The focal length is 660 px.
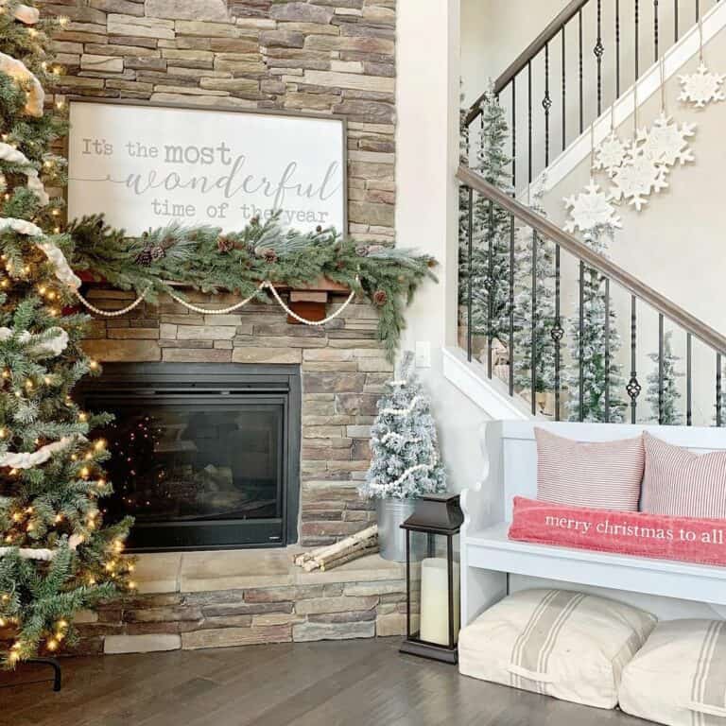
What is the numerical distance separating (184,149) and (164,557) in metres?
1.79

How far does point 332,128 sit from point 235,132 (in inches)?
17.3

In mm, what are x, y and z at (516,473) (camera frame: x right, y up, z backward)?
(630, -451, -2719)

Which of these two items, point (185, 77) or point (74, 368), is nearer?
point (74, 368)

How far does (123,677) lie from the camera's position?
7.52 ft

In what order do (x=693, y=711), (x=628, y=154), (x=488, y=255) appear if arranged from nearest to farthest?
(x=693, y=711), (x=488, y=255), (x=628, y=154)

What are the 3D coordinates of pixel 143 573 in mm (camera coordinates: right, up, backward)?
(-879, -841, -2652)

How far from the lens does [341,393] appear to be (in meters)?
3.04

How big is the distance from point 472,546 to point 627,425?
733 millimetres

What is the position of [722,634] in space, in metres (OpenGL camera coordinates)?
(1.17, -0.88, -2.15)

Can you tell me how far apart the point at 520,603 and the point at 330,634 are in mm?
757

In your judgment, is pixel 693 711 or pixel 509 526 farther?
pixel 509 526

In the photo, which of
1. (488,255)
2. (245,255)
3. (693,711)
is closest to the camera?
(693,711)

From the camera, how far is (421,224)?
3094mm

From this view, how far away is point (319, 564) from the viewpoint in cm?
271

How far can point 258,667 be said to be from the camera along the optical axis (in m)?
2.37

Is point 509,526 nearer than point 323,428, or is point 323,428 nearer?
point 509,526

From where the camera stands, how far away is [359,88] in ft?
10.2

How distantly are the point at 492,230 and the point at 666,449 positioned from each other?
48.9 inches

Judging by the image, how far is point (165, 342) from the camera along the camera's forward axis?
2.91m

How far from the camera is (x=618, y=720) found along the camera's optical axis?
2.02 meters

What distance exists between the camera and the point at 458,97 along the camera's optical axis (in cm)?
314

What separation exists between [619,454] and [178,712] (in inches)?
66.9
